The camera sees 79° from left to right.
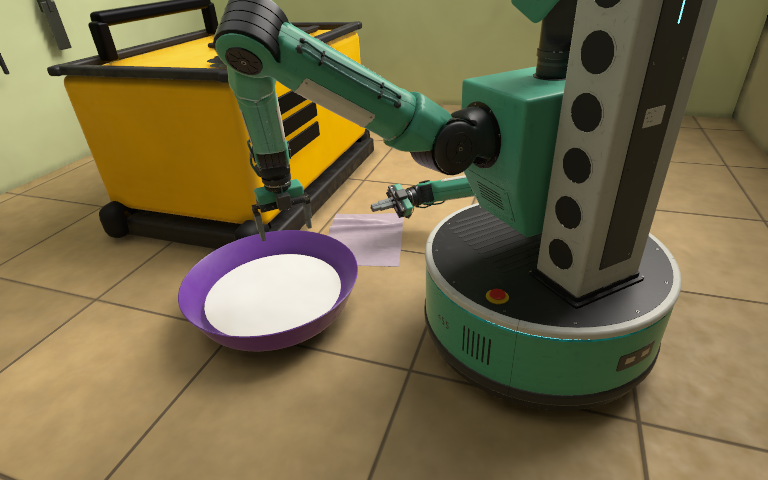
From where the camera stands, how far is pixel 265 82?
0.79m

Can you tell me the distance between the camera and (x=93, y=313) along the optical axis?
1.42 metres

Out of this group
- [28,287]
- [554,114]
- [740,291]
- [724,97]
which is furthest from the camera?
[724,97]

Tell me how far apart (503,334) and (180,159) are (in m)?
1.20

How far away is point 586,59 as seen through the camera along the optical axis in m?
0.76

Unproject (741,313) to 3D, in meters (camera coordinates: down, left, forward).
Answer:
(0.204, -0.991, 1.284)

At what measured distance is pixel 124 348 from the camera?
4.207ft

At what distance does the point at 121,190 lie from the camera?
172.3cm

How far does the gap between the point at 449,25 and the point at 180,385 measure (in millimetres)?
2559

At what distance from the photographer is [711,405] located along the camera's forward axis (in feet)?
3.41

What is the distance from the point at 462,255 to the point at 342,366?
419 millimetres

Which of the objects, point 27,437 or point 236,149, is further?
point 236,149

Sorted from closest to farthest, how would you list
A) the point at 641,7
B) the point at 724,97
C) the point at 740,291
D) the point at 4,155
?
the point at 641,7
the point at 740,291
the point at 4,155
the point at 724,97

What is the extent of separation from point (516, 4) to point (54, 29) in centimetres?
244.5

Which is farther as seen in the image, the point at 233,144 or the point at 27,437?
the point at 233,144

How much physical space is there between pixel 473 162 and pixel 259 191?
505 millimetres

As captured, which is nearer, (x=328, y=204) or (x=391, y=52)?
(x=328, y=204)

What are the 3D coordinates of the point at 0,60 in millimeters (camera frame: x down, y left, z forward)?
(-806, 1722, 2079)

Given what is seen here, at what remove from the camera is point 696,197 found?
6.098 feet

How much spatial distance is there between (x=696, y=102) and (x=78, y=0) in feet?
11.25

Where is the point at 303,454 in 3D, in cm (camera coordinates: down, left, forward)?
(45.6, 17.1, 98.5)

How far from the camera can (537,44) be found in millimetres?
2752

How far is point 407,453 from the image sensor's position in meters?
0.97
